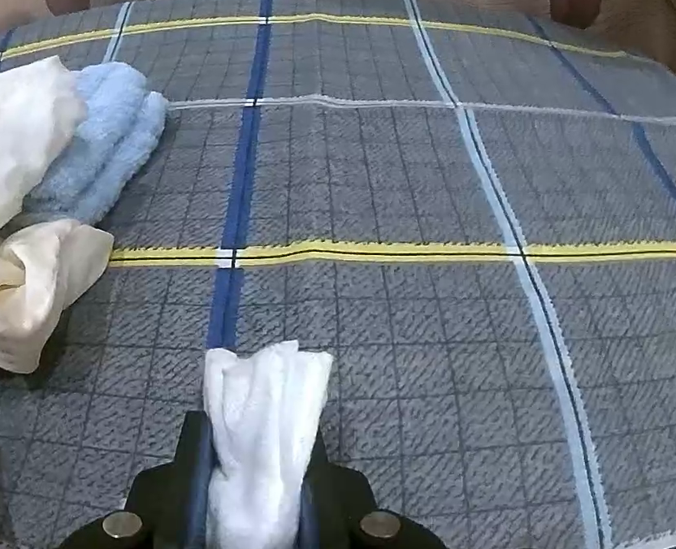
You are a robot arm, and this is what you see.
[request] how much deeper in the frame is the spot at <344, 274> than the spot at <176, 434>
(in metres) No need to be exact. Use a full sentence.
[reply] The camera's distance to the spot at <344, 274> is greater than its distance to the spot at <176, 434> by 0.04 m.
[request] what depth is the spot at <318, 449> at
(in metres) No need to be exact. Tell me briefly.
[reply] The camera depth at the spot at <318, 449> is 0.10 m.
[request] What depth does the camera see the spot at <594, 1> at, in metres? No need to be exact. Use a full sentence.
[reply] From where the picture was taken, the spot at <594, 1> is about 0.35 m away.
